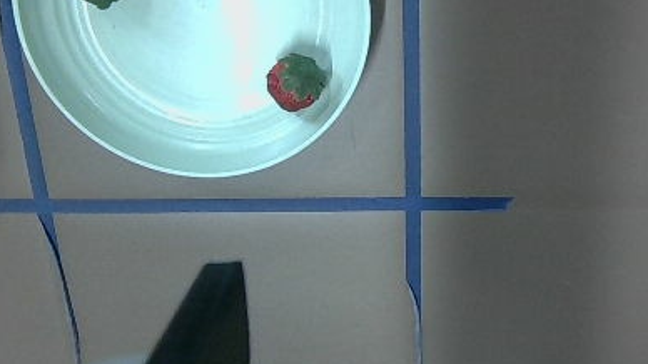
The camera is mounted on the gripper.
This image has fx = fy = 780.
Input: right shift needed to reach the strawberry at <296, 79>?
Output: No
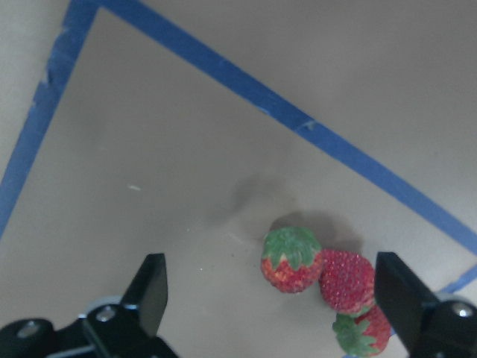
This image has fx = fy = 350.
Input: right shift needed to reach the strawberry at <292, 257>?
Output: Yes
